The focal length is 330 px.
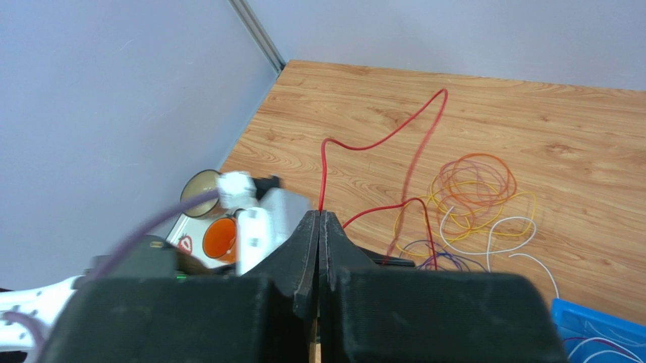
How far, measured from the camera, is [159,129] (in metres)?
0.801

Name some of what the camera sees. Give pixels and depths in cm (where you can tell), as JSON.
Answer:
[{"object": "orange cup", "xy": [220, 238], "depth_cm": 70.2}, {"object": "red cable", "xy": [379, 144]}]

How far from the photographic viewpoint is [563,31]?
1.815 ft

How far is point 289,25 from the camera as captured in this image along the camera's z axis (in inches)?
34.69

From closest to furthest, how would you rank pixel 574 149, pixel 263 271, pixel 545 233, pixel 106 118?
pixel 263 271
pixel 545 233
pixel 574 149
pixel 106 118

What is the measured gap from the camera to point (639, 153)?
0.535m

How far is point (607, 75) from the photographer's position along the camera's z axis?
585 mm

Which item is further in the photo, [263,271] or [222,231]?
[222,231]

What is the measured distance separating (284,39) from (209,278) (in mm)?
1011

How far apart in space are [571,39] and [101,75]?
2.954ft

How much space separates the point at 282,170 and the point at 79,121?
1.452 feet

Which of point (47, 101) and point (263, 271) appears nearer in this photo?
point (263, 271)

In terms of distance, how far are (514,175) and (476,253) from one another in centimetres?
16.7

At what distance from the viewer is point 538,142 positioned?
60.8 centimetres

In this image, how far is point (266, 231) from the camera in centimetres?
18.4

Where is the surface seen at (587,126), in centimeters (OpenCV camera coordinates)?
(48.9, -9.7, 58.6)

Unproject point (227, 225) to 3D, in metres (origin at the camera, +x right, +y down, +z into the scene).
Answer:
(-0.196, 0.097, 0.702)

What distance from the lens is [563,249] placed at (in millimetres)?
515
